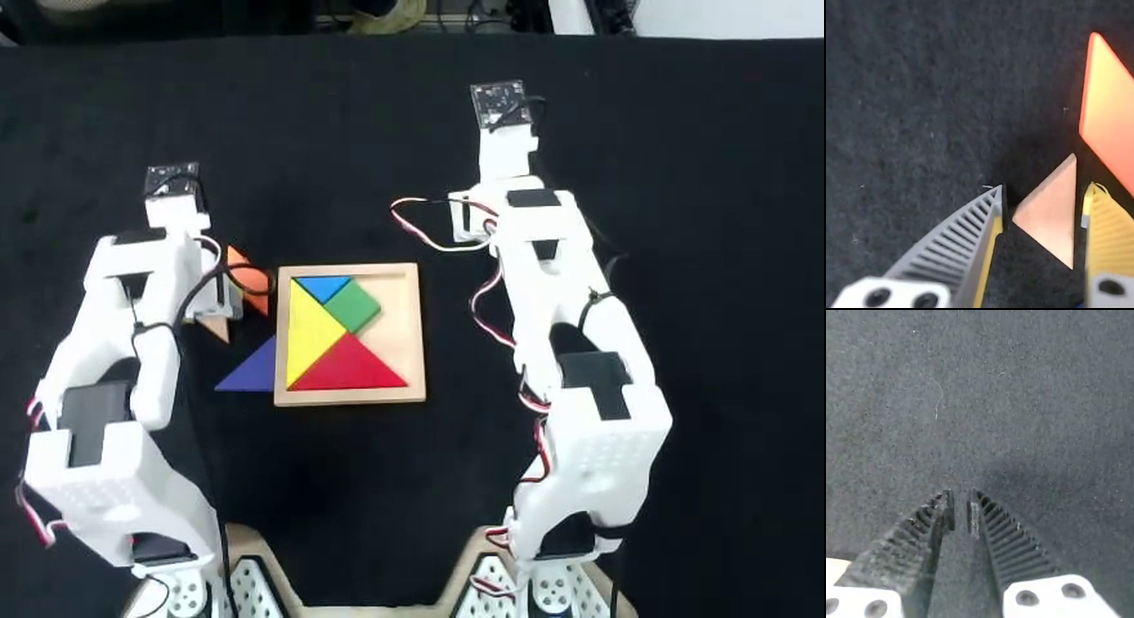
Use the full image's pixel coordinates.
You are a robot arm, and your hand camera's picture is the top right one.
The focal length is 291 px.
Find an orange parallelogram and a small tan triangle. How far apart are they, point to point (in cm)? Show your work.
Orange parallelogram: pixel (1127, 138), depth ≈ 10.3 cm
Small tan triangle: pixel (1049, 211), depth ≈ 11.4 cm
Gap in the image plane ≈ 3.9 cm
Depth gap = 11.4 - 10.3 = 1.1 cm
Total distance = sqrt(gap in the image plane^2 + depth gap^2) = sqrt(3.9^2 + 1.1^2) = 4.1 cm
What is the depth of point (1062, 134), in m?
0.110
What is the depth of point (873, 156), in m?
0.113
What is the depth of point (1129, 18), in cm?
9.7
